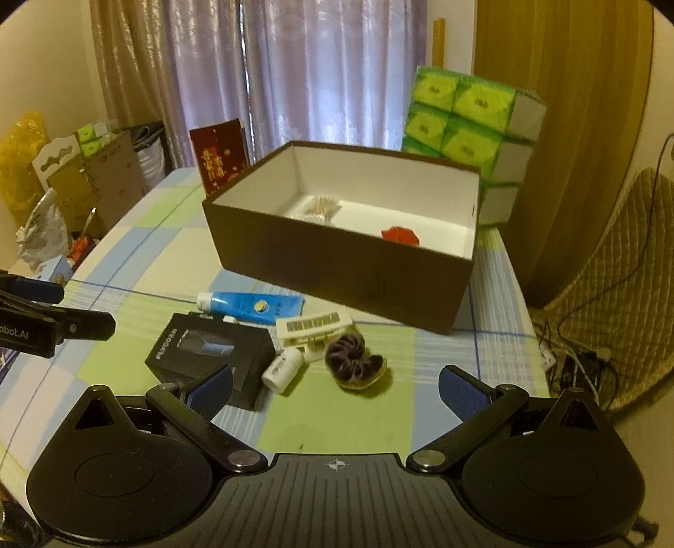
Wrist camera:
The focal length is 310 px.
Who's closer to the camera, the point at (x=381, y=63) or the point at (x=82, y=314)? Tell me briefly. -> Looks like the point at (x=82, y=314).
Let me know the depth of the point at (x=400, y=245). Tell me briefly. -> Looks like 0.300 m.
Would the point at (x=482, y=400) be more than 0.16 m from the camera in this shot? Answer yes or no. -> No
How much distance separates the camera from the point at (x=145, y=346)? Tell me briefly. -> Close to 0.364 m.
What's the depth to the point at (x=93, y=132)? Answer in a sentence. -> The point at (x=93, y=132) sits about 1.004 m away.
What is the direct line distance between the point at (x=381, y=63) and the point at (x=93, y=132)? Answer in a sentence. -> It's about 1.372 m.
